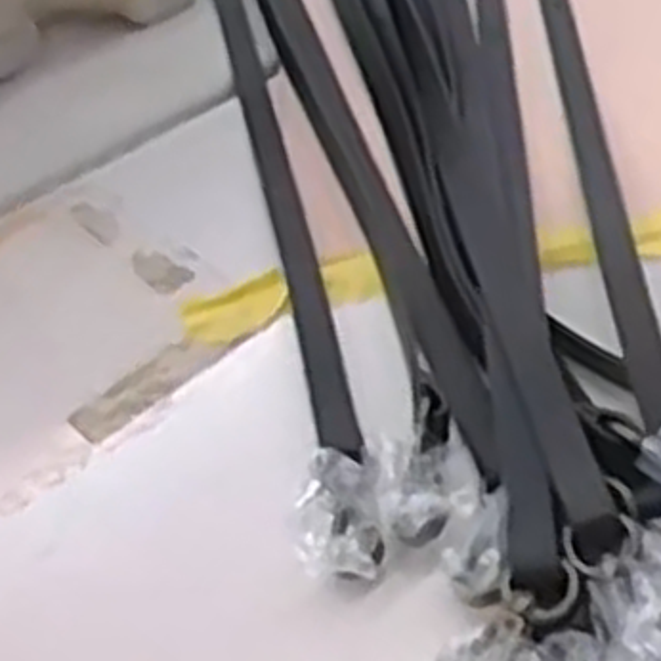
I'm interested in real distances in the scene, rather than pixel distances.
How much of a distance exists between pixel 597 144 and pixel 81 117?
23.7cm

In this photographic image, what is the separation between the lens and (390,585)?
45.2 centimetres

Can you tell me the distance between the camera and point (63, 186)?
608 millimetres

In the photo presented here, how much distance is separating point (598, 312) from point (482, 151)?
0.126 m

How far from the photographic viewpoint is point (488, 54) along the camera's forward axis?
68.7 cm

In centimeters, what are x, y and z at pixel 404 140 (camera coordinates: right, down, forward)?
(3.4, -8.8, 64.1)

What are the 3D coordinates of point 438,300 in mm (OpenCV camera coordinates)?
(41, -12, 539)

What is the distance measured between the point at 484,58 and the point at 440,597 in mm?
326

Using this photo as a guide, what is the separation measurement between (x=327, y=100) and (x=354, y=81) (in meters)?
0.019

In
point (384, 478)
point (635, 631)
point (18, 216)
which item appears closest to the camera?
point (635, 631)

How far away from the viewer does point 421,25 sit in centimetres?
70.9

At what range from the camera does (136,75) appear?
0.671 metres

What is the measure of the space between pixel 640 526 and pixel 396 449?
8.5cm

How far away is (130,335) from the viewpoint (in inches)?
21.54

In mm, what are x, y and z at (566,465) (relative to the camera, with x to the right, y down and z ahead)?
(75, 43, 457)

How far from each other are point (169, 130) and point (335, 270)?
0.136m

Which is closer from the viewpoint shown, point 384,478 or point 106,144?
point 384,478

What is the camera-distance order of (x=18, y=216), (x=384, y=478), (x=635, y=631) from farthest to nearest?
(x=18, y=216), (x=384, y=478), (x=635, y=631)

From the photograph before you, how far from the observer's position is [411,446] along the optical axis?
479 millimetres

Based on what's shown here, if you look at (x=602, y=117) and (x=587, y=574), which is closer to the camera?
(x=587, y=574)

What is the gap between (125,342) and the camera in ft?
1.785

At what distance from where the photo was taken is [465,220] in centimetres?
57.8
